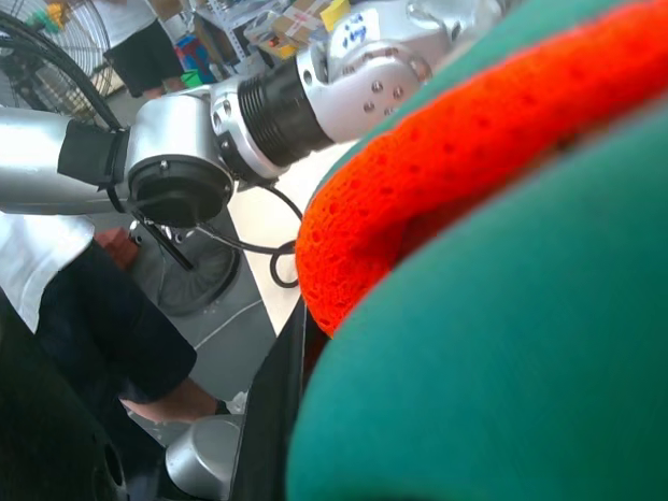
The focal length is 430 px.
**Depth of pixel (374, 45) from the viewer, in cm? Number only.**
20.5

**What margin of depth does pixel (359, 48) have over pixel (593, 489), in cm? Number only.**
15.8

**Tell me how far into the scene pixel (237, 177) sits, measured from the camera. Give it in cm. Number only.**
26.6

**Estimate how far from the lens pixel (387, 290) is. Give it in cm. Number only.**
6.0

